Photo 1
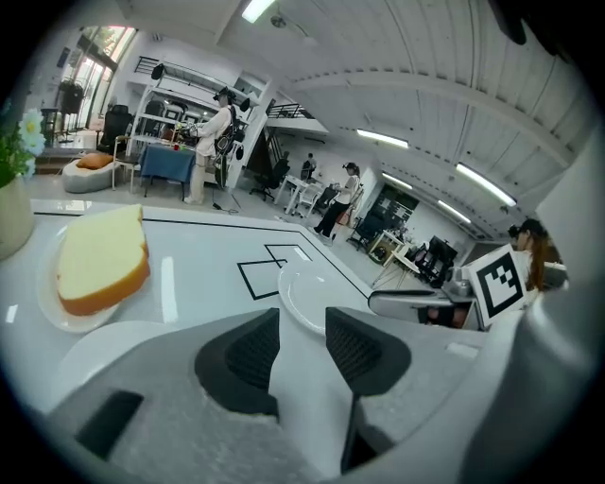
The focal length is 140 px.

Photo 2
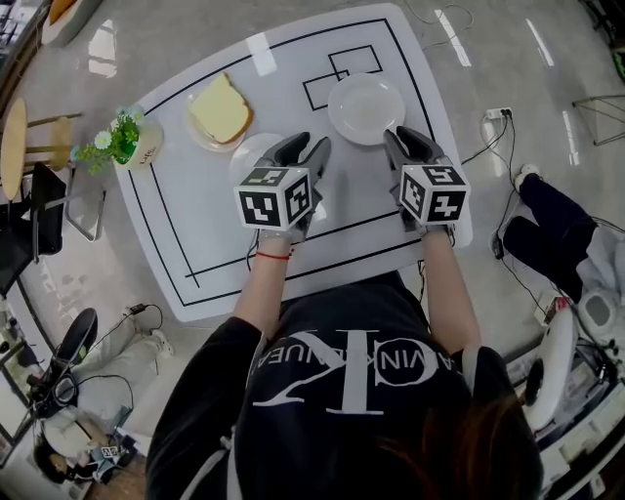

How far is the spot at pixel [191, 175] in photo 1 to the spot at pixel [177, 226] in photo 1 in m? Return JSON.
{"answer_m": 1.90}
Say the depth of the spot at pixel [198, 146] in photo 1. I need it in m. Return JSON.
{"answer_m": 1.28}
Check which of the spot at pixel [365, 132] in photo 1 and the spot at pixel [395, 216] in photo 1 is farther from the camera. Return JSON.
{"answer": "spot at pixel [395, 216] in photo 1"}
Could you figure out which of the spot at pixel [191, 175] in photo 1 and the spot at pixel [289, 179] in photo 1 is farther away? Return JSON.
{"answer": "spot at pixel [289, 179] in photo 1"}
